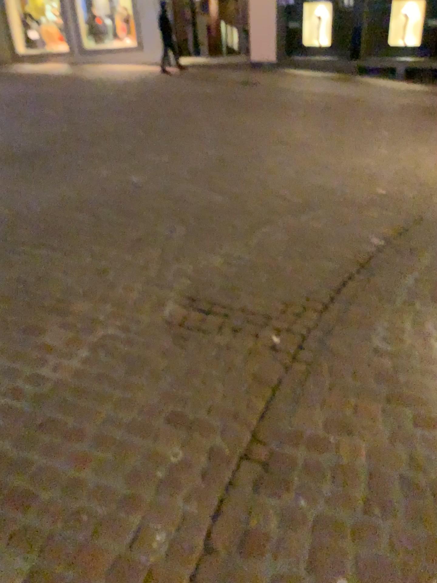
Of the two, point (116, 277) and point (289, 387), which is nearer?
point (289, 387)

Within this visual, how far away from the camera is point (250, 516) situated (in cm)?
141

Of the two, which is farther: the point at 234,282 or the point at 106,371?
the point at 234,282

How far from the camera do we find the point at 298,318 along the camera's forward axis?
2.49 m

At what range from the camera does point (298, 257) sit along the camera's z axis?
127 inches

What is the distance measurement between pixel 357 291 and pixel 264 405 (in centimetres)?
119

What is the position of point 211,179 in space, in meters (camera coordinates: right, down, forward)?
(-0.06, -1.03, 4.77)

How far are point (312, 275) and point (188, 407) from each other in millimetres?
1421

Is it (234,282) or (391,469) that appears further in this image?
(234,282)

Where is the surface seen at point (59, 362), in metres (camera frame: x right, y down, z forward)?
(-0.67, 0.33, 2.07)

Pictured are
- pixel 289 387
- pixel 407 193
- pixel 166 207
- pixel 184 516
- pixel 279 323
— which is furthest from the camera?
pixel 407 193

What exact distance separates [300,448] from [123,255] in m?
1.88

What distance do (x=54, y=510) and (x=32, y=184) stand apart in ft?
12.1

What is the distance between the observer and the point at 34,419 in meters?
1.76

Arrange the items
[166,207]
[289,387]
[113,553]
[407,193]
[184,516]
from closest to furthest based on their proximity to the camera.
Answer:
[113,553]
[184,516]
[289,387]
[166,207]
[407,193]

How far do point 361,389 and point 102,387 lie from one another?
103 centimetres

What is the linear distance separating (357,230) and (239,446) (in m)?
2.51

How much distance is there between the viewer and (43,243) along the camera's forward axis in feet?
10.7

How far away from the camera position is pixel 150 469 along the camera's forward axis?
156 cm

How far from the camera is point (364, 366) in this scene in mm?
2080

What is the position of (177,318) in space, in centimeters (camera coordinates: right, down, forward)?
(-20, 17, 244)

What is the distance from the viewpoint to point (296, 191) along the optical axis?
456cm

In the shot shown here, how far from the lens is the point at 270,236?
3527 mm
